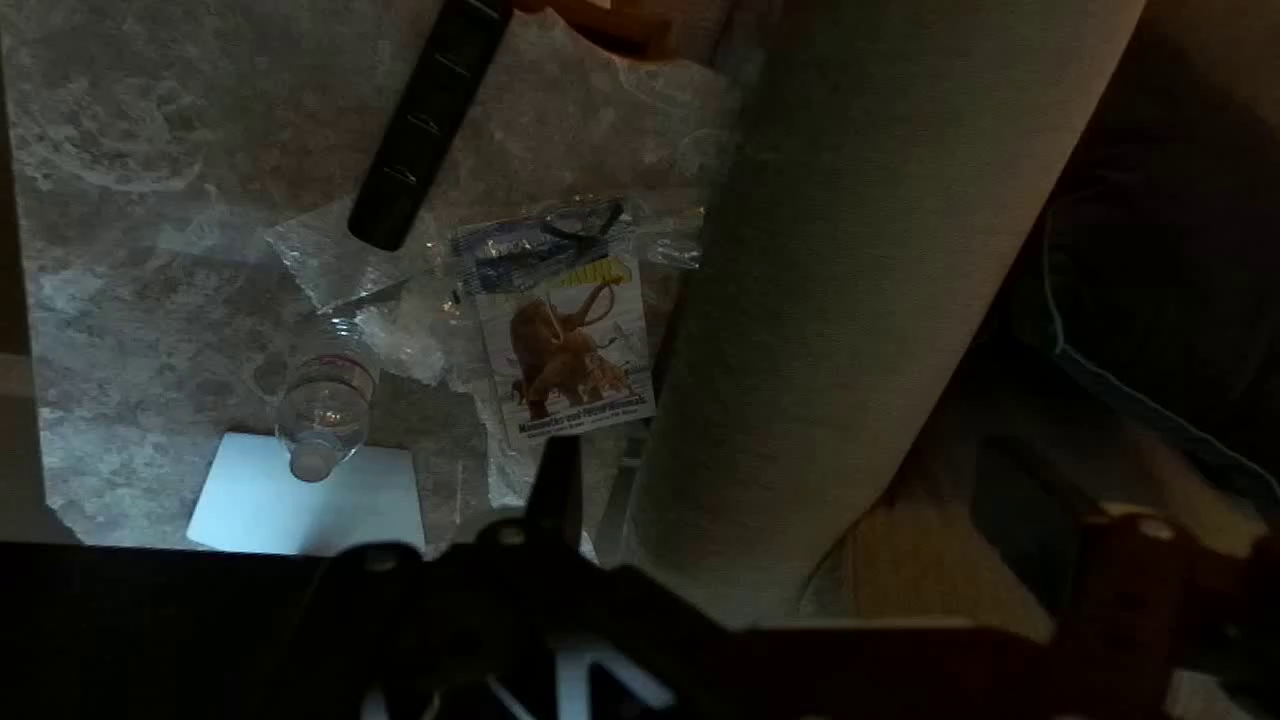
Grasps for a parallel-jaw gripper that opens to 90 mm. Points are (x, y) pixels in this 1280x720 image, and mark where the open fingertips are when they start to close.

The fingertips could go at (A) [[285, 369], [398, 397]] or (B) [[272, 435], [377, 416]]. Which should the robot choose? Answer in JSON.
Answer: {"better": "B", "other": "slips"}

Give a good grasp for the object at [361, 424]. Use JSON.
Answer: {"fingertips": [[265, 412], [377, 438]]}

